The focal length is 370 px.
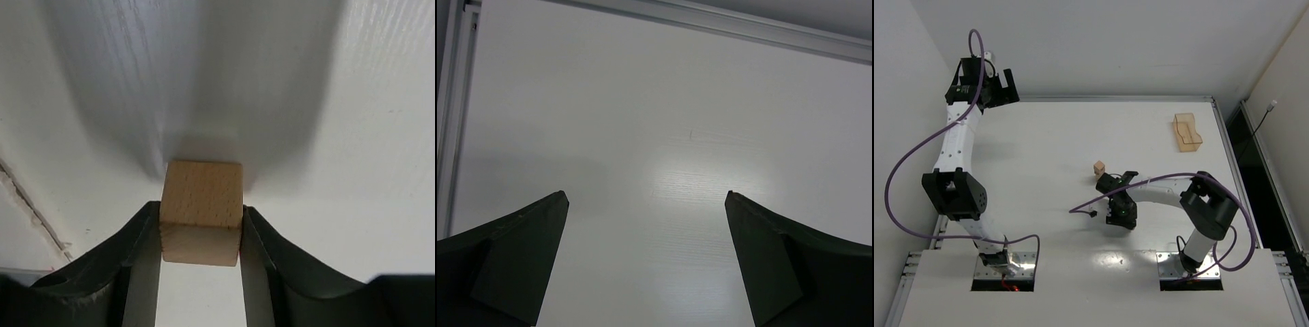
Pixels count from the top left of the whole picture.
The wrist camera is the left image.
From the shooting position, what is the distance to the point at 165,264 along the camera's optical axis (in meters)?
0.216

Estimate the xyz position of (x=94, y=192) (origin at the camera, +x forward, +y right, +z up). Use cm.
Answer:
(16.7, -5.7, -1.4)

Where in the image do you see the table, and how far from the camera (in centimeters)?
[384,73], 10.8 centimeters

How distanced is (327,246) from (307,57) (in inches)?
4.24

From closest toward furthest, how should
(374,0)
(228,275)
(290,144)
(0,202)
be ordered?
(374,0), (290,144), (0,202), (228,275)

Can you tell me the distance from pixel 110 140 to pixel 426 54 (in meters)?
0.109

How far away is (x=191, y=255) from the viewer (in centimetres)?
13.9

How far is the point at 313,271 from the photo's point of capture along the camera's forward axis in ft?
0.263

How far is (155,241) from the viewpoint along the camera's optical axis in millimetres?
120

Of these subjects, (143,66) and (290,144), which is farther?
(290,144)

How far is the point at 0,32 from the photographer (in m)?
0.108

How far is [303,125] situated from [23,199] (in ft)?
0.453

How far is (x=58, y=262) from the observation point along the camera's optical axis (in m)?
0.214

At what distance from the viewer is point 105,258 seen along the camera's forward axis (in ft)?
0.284

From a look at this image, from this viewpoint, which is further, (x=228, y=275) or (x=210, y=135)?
(x=228, y=275)

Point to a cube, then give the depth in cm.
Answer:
(202, 194), 13.2 cm

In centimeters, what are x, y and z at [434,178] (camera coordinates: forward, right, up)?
(14.0, 8.2, -0.6)

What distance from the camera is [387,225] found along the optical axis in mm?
165
